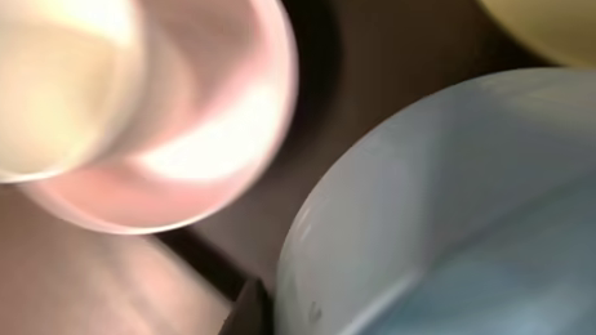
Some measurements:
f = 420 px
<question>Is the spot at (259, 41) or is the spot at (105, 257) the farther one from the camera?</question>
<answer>spot at (105, 257)</answer>
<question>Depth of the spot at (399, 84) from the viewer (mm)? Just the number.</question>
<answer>198</answer>
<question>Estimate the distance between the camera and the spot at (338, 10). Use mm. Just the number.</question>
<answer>200</answer>
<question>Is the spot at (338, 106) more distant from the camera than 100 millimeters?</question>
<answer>Yes.</answer>
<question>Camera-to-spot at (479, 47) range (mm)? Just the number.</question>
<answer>197</answer>
